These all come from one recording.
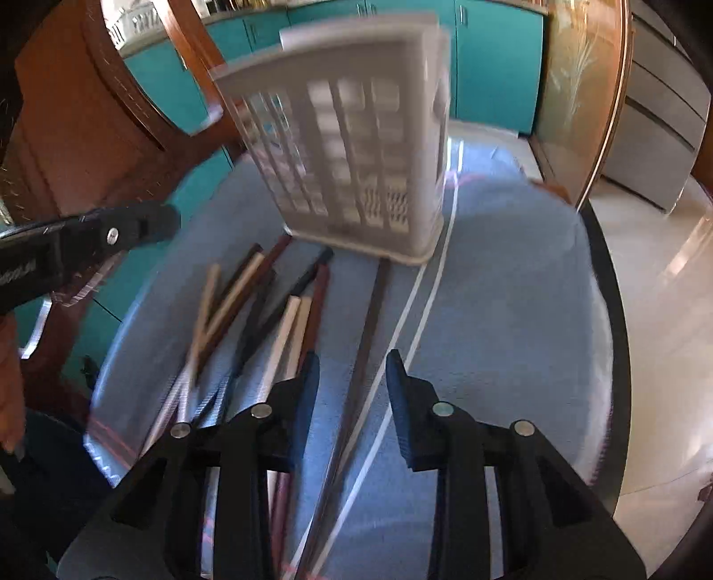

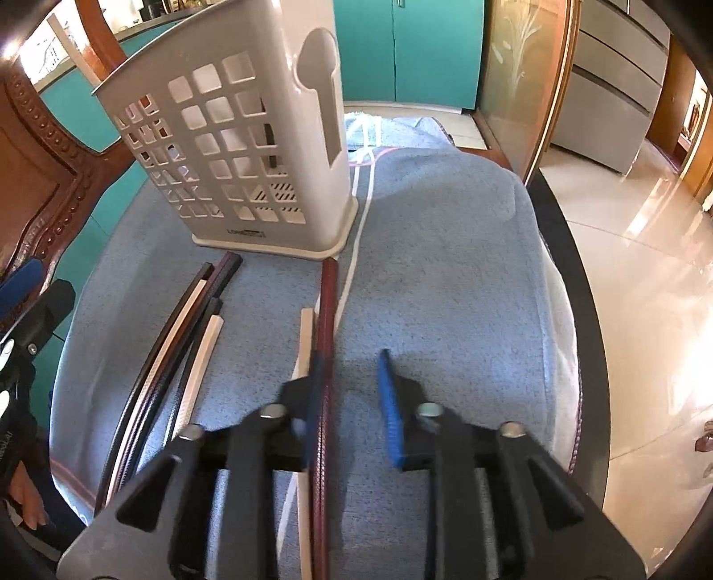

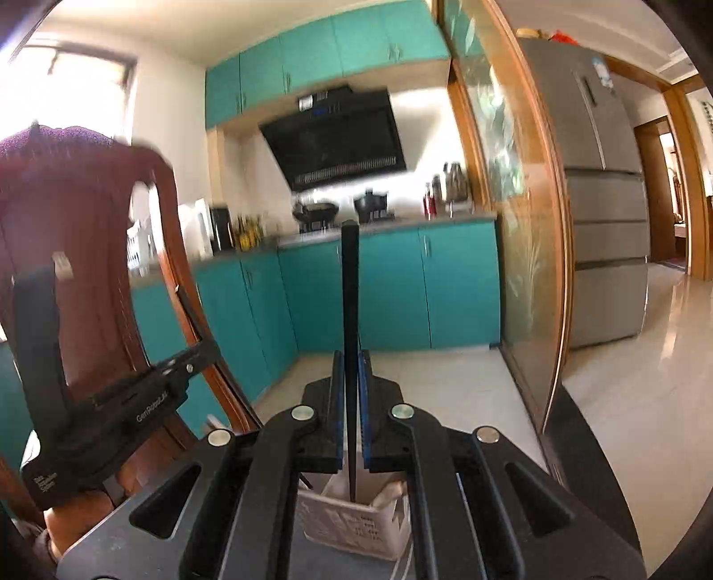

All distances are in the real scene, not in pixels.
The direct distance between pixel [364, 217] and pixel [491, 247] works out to 30.7 inches.
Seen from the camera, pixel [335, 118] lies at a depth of 59.5 inches.
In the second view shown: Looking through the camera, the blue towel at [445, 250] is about 6.3 inches away.
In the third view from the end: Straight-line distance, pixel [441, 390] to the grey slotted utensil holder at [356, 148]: 5.7 inches.
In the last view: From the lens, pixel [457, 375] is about 50.1 inches away.
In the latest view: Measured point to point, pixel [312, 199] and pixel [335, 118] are 25.4 inches apart.
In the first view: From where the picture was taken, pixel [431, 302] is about 6.8 inches away.
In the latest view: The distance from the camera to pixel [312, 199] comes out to 77.5 inches.
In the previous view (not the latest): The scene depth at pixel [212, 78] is 3.1 inches.
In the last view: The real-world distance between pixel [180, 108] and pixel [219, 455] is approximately 87.5 inches.
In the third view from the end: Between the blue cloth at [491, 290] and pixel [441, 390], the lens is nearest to pixel [441, 390].
